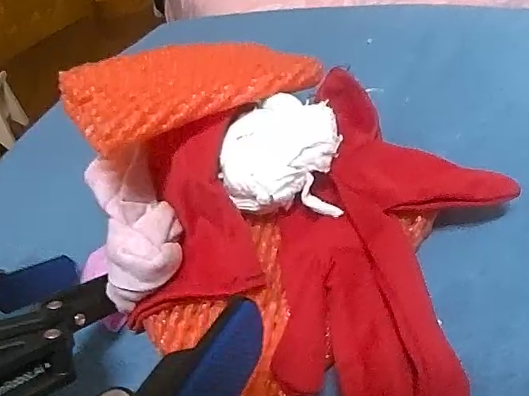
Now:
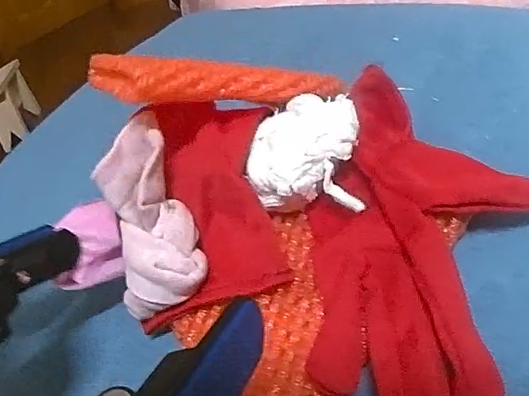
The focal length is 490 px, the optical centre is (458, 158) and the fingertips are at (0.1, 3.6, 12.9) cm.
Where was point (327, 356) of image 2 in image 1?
[293, 356]
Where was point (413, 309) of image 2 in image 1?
[375, 308]
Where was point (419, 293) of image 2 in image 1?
[381, 292]
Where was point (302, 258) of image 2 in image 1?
[271, 260]
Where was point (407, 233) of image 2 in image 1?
[369, 233]
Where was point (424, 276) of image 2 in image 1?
[386, 275]
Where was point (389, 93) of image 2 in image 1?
[356, 95]
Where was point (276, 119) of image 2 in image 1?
[244, 125]
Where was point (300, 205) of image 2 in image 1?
[275, 210]
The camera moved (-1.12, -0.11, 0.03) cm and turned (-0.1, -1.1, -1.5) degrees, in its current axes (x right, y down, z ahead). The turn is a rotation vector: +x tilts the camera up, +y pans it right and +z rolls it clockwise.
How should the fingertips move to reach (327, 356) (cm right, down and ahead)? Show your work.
In image 1: (293, 356)
Lens distortion: too large to triangulate
Estimated depth ≈ 15.1 cm
Right of the camera ≈ -4.4 cm
Down from the camera ≈ 6.6 cm
Offset = (right, down, depth) − fingertips = (-4.4, 6.6, 15.1) − (0.1, 3.6, 12.9) = (-4.5, 3.0, 2.2) cm
Between the fingers? no
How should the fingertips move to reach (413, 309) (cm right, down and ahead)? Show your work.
In image 1: (375, 308)
Lens distortion: small
With the camera's turn undone = (375, 308) rotated by (0.1, 1.1, 1.5) degrees = (381, 305)
Shift in x = 381 − 413 = -32 px
Pixels from centre = 381 − 458 = -77 px
Depth = (focal length × move right − pixels from centre × move ahead) / shift = (490 × (-1.12) − (-77) × 0.03) / (-32) = (-548.8 − (-2.31)) / (-32) = -546.49 / (-32) = 17.1 cm
Right of the camera ≈ -1.6 cm
Down from the camera ≈ 5.5 cm
Offset = (right, down, depth) − fingertips = (-1.6, 5.5, 17.1) − (0.1, 3.6, 12.9) = (-1.7, 1.9, 4.2) cm
Between the fingers? no
